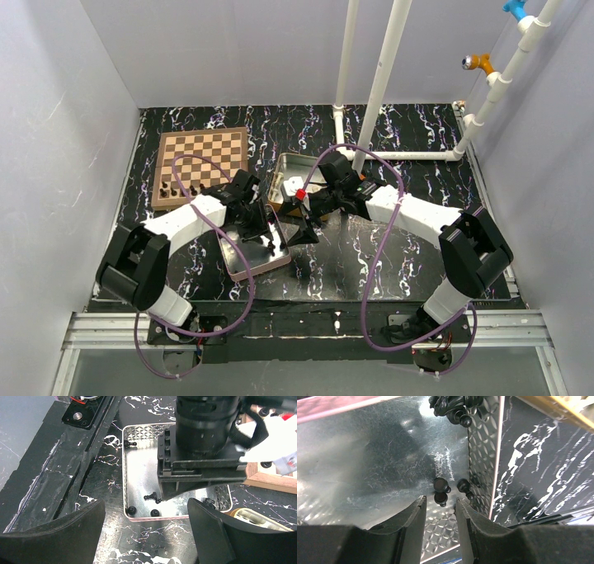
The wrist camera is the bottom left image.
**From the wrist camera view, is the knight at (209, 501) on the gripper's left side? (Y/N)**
N

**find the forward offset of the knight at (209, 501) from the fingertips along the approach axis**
64 mm

